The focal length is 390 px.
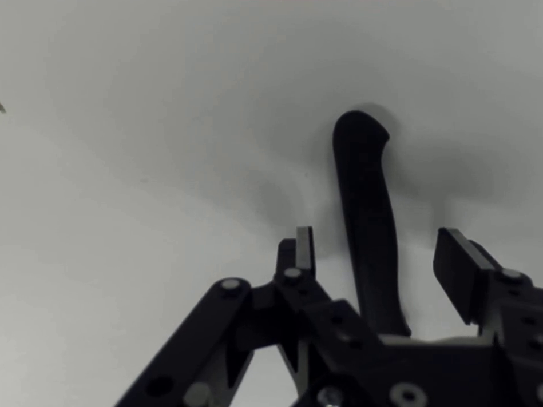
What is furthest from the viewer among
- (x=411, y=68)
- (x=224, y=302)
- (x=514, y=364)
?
(x=411, y=68)

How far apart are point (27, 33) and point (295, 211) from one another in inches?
5.28

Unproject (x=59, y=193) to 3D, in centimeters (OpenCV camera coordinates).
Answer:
(-9.0, -0.4, 17.4)

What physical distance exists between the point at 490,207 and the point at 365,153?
0.06 metres

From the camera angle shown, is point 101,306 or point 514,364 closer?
point 514,364

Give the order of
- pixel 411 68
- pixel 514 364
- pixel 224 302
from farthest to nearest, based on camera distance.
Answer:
pixel 411 68
pixel 224 302
pixel 514 364

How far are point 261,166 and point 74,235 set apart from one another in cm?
8.6

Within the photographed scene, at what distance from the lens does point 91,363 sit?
0.18 meters

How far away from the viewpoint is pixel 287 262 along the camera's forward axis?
13.6 centimetres

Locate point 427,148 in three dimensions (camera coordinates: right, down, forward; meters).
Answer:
(0.069, -0.024, 0.169)

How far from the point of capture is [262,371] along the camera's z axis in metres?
0.18

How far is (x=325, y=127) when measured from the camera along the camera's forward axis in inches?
6.67

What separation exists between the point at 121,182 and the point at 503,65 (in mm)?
175

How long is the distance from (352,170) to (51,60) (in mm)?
134

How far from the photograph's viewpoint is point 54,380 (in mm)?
179

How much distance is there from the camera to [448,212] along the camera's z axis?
17.0 cm

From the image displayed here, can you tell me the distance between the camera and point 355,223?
16.7 cm

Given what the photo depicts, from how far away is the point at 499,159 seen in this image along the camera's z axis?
168 mm

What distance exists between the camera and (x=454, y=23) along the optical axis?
16.6cm

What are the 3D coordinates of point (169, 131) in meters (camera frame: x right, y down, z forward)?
(-0.043, -0.031, 0.171)

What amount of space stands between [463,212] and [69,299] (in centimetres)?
17.7

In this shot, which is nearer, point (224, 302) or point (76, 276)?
point (224, 302)
